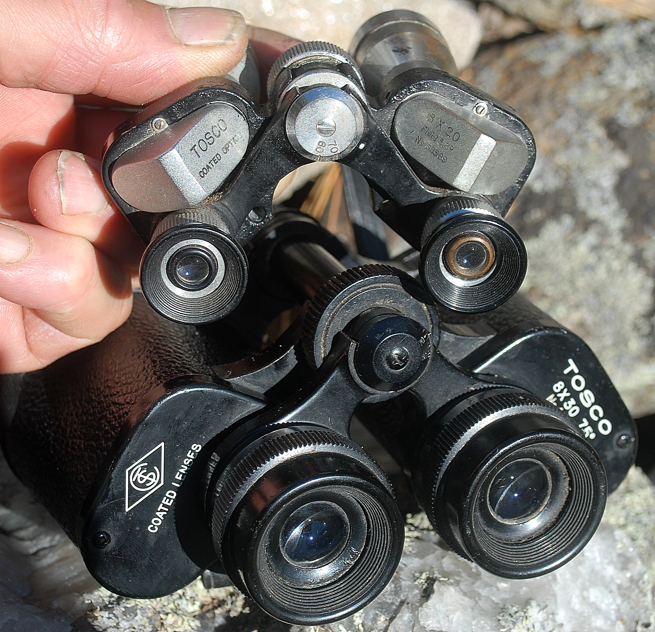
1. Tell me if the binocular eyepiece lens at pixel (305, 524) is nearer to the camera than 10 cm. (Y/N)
N
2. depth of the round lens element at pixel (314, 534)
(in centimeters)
25.9 cm
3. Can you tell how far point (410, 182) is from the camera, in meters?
0.270 m
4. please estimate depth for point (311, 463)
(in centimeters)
24.4 cm
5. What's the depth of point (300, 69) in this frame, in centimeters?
25.6 cm
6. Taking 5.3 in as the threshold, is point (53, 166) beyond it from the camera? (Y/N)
Y
